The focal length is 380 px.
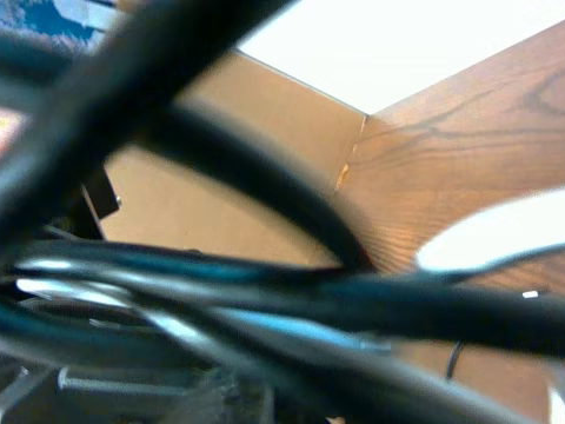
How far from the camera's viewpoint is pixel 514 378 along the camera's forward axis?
1.017 feet

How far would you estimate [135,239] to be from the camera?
32.55 inches

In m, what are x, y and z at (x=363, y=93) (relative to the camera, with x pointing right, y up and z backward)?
(0.176, 0.256, -0.821)

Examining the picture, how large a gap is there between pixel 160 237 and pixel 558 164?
2.377ft

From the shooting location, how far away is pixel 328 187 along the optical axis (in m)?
0.92

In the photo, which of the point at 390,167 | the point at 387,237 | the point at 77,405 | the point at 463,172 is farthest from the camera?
the point at 390,167

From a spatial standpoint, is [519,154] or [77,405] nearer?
[77,405]

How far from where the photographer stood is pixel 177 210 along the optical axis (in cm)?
84.3

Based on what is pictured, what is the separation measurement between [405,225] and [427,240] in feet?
0.23

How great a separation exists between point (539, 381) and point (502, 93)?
340 mm

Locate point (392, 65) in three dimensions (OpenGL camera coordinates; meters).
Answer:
(0.195, 0.259, -0.665)

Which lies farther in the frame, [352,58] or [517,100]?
[352,58]

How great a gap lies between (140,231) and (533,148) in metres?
0.73

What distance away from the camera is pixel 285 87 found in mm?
886

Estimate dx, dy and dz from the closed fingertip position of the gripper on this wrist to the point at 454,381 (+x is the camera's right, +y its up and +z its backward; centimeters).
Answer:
(16.7, -13.1, -27.3)

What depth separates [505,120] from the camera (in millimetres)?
443

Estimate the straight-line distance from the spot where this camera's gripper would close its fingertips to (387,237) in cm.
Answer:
53.3

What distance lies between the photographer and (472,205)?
44.2cm

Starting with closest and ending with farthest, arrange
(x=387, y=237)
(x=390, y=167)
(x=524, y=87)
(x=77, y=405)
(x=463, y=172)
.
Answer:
(x=77, y=405) → (x=524, y=87) → (x=463, y=172) → (x=387, y=237) → (x=390, y=167)

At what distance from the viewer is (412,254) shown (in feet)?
1.70

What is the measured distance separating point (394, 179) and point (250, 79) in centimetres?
42.0

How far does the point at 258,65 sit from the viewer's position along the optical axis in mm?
871

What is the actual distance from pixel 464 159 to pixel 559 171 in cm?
15.0

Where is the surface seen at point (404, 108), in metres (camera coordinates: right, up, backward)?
(0.238, 0.201, -0.737)

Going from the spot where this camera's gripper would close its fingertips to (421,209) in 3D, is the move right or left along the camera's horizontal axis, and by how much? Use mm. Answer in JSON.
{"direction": "right", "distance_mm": 198}

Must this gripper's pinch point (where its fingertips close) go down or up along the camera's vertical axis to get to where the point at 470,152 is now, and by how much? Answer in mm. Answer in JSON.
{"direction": "up", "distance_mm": 111}

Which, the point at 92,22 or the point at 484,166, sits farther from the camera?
the point at 92,22
